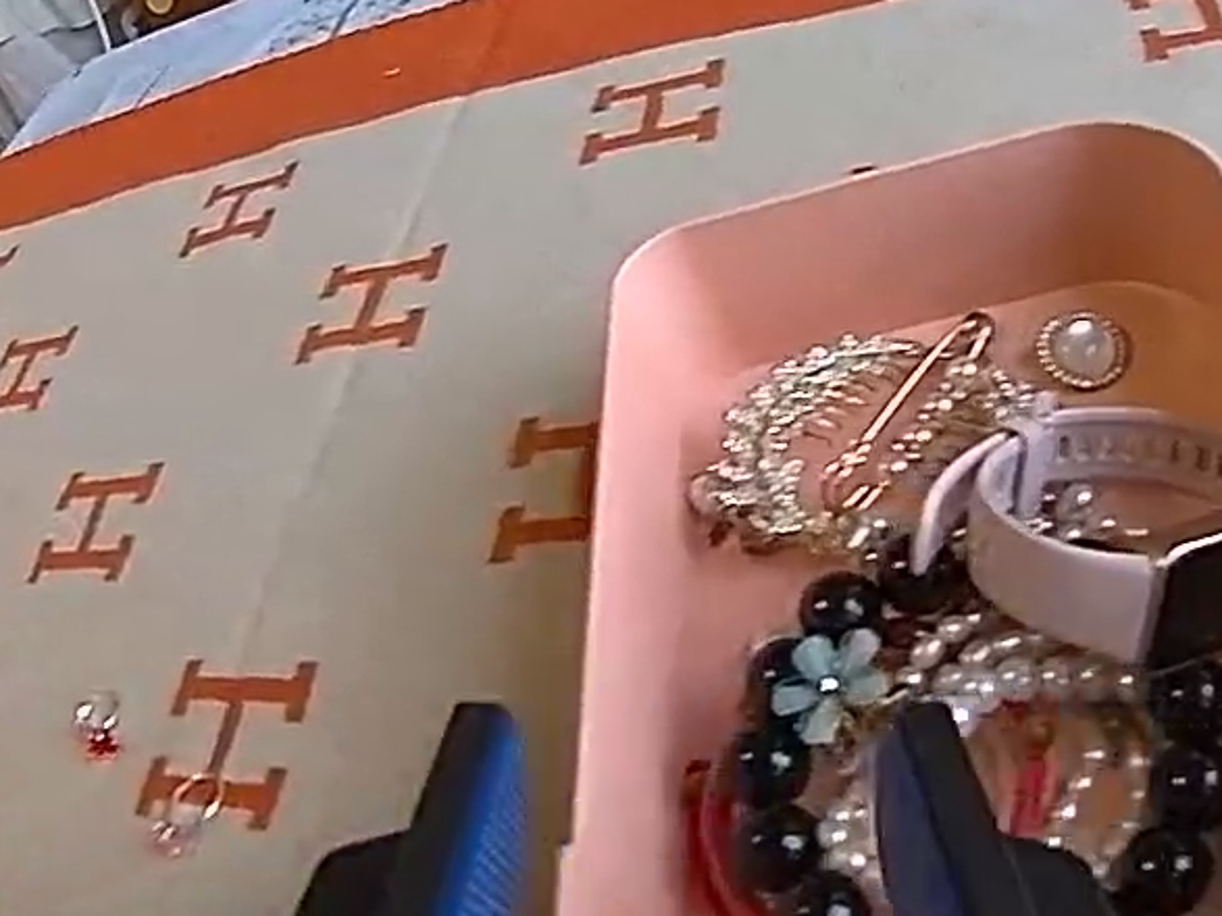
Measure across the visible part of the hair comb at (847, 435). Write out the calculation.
Real span: about 7.7 cm
Endpoints: (714, 536), (993, 325)
Apparent span = sqrt((993 - 714)^2 + (536 - 325)^2) = 350 px
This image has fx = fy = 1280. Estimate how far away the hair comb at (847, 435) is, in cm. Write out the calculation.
Depth = focal length * real span / apparent span = 1280 * 7.7 / 350 = 28.2 cm
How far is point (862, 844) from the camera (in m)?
0.192
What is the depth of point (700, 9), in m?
0.432
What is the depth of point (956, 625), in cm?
21.7
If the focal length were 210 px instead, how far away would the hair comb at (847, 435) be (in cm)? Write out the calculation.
Depth = focal length * real span / apparent span = 210 * 7.7 / 350 = 4.6 cm
